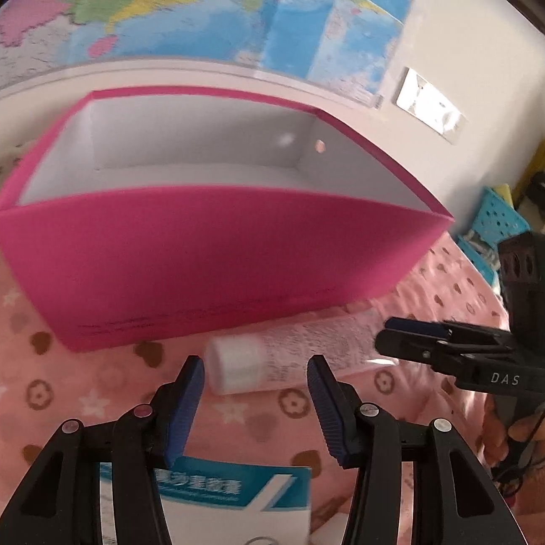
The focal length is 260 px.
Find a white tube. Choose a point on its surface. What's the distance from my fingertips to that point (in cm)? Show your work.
Where the fingertips would meet: pixel (256, 362), depth ~ 13.1 cm
White tube: pixel (266, 360), depth ~ 13.5 cm
Ahead = object depth - fingertip depth = 13.5 - 13.1 = 0.4 cm
Right of the fingertips ~ 0.5 cm
Down from the fingertips ~ 0.0 cm
Distance = sqrt(ahead**2 + right**2 + down**2) = sqrt(0.4**2 + 0.5**2 + 0.0**2) = 0.6 cm
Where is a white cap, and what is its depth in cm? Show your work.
Location: (235, 360)
Edge pixels: (233, 335), (238, 393)
Size in pixels = sqrt((238 - 233)**2 + (393 - 335)**2) = 58 px
True size ~ 3.1 cm
Depth = focal length * true size / size in pixels = 260 * 3.1 / 58 = 13.9 cm
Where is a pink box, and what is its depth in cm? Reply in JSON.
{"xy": [163, 212], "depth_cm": 8.3}
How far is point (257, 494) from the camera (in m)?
0.095
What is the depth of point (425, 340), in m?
0.138
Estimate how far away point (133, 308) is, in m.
0.119
